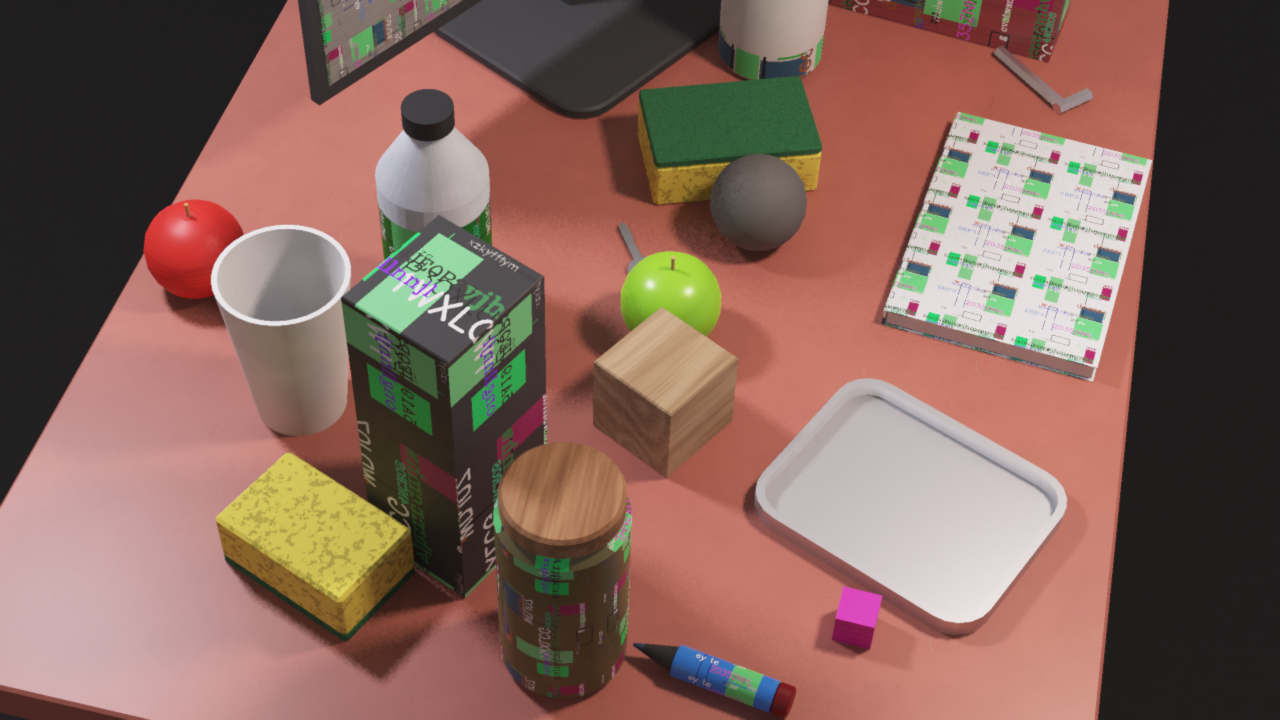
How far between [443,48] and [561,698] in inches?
21.28

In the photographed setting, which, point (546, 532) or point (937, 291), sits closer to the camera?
point (546, 532)

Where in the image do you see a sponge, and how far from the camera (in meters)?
(723, 133), 1.286 meters

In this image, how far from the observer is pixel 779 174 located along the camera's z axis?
1.234 m

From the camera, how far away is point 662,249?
127.2 cm

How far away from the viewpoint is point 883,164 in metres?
1.330

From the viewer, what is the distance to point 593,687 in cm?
104.4

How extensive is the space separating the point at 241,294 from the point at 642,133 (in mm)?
317

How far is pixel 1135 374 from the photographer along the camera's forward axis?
2393 millimetres

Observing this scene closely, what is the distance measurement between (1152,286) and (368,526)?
5.381 feet

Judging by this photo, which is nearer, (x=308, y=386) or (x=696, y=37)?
(x=308, y=386)

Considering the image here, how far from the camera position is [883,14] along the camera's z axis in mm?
1427

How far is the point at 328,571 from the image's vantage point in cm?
105.1

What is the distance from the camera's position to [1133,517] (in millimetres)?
2251

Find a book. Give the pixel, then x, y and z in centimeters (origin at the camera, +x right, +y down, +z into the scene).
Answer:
[1020, 246], at (24.5, -7.3, 126.2)

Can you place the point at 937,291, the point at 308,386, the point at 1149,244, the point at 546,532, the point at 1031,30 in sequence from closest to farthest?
the point at 546,532 → the point at 308,386 → the point at 937,291 → the point at 1031,30 → the point at 1149,244

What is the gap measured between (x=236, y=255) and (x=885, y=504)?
40.0 centimetres

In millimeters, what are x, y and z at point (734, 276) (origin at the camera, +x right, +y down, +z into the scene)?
(61, -54, 1258)

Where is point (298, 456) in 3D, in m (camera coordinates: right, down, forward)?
(-0.201, 0.057, 1.153)
